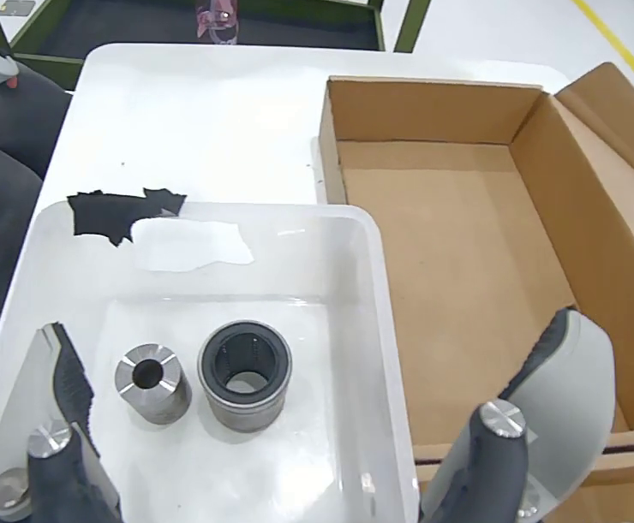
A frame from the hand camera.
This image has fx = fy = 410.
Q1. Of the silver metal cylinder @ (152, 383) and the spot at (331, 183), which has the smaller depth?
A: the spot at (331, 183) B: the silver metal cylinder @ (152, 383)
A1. B: the silver metal cylinder @ (152, 383)

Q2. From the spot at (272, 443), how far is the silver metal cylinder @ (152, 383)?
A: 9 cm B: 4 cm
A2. A: 9 cm

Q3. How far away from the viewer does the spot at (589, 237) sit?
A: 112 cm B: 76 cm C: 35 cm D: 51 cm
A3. C: 35 cm

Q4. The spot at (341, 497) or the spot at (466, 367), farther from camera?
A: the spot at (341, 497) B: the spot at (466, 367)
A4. B: the spot at (466, 367)

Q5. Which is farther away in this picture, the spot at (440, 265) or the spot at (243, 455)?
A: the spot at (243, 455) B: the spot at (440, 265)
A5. B: the spot at (440, 265)

